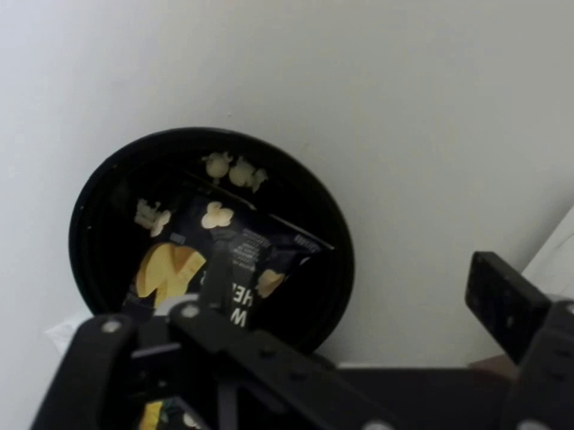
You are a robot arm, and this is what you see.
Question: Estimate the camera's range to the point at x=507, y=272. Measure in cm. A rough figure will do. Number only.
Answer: 14

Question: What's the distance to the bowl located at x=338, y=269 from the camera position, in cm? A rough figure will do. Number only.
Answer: 28

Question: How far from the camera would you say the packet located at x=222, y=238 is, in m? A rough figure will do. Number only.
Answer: 0.27

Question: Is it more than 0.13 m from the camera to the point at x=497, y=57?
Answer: yes

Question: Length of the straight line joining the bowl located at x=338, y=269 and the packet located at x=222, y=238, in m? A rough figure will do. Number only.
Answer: 0.08

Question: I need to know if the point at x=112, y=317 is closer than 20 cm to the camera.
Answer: yes

